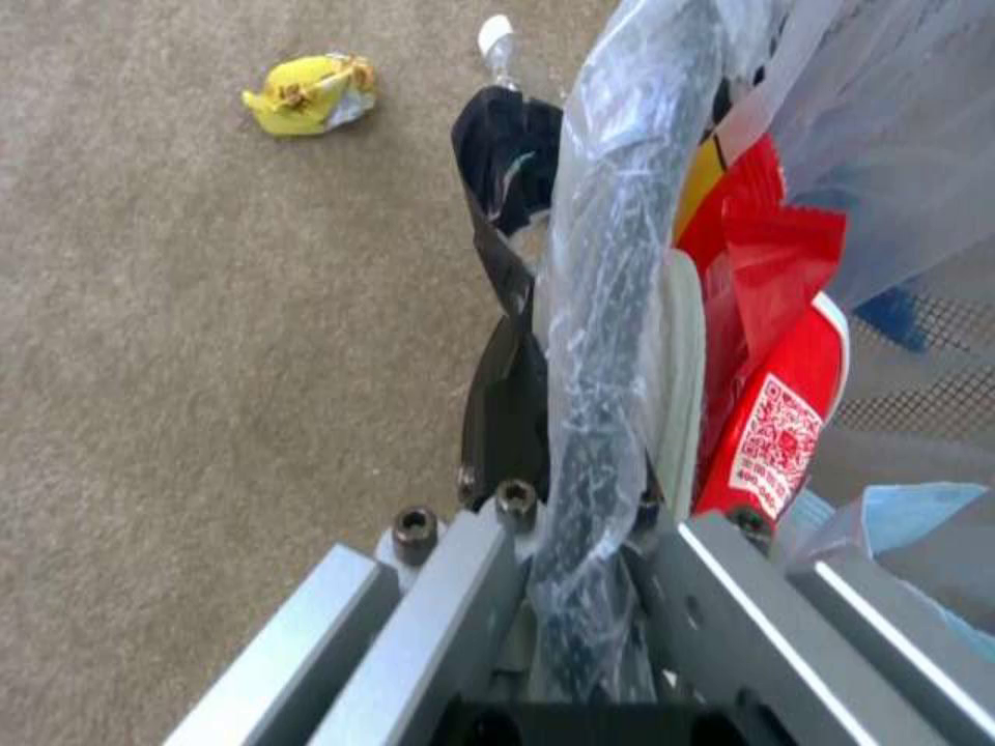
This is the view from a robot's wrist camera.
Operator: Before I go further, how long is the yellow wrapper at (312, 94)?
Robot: 0.096m.
